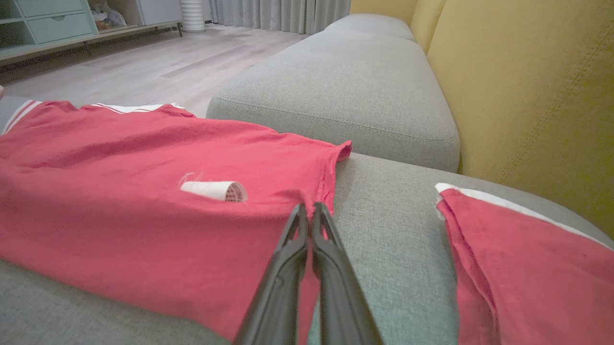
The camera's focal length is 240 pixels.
checking depth order, the adjoining grey cushion seen at (346, 82) or the point at (461, 224) nearer the camera?
=> The point at (461, 224), I think.
whether the point at (453, 264) is farther from the viewer than the point at (558, 287)
=> Yes
Which lies at the greater depth: the point at (506, 315) or the point at (131, 20)?
=> The point at (131, 20).
What's the camera's distance to the point at (459, 20), in cm?
=> Maybe 75.4 cm.
